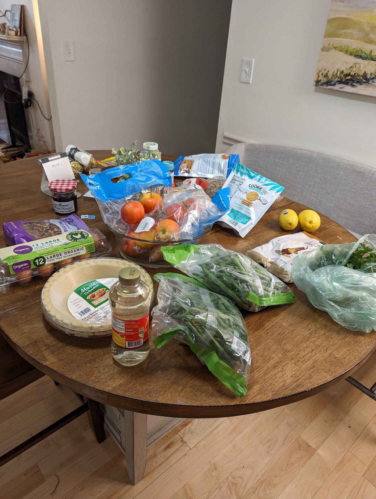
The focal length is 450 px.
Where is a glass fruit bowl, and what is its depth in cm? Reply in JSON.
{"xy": [150, 248], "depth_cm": 117.3}
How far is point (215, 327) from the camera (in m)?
0.899
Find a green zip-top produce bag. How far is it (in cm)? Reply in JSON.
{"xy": [229, 275], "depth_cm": 102.1}
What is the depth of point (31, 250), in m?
1.091
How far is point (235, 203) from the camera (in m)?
1.427
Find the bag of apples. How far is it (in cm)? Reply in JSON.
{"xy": [153, 209], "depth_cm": 121.4}
